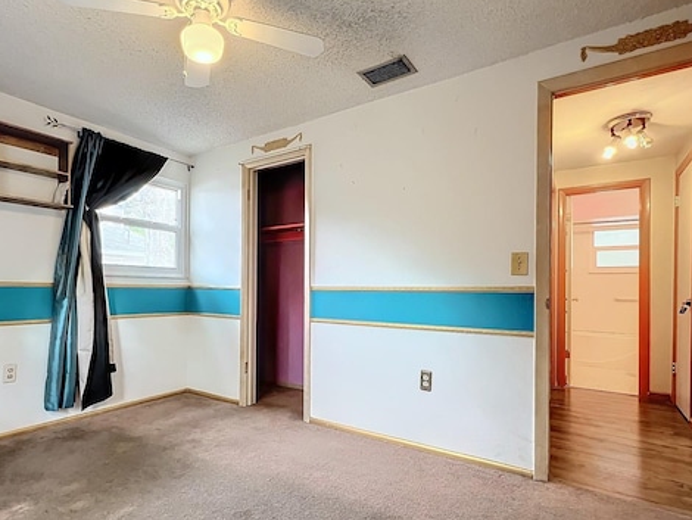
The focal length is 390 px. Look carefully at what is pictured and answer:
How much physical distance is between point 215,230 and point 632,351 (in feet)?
14.1

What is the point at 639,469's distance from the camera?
223 cm

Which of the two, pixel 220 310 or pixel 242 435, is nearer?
pixel 242 435

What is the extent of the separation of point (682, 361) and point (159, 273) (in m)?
4.63

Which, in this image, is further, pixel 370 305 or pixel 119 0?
pixel 370 305

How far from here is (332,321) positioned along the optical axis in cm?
286

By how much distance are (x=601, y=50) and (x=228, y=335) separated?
3.15 m

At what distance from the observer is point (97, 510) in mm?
1567

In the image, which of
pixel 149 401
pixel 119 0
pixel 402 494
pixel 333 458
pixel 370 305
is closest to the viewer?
pixel 119 0

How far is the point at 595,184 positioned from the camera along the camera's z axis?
417cm

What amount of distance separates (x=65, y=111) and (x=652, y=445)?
4.66 meters

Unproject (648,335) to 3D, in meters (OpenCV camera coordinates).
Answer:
(2.83, 0.73, 3.85)

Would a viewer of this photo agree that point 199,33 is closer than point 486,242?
Yes

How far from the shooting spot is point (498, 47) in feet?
7.27

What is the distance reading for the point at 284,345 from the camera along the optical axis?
13.2ft

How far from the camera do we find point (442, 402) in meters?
2.36

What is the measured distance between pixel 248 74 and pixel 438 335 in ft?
6.41

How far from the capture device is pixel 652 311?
3.85m

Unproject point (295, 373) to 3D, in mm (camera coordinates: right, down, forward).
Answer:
(-546, 1196, 3936)

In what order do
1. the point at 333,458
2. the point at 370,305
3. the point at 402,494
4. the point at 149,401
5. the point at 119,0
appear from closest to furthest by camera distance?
the point at 119,0, the point at 402,494, the point at 333,458, the point at 370,305, the point at 149,401

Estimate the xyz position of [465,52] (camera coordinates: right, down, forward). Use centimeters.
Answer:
(63, -110, 224)

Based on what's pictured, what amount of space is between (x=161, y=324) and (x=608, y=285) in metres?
4.67

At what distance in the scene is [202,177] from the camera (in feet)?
12.2
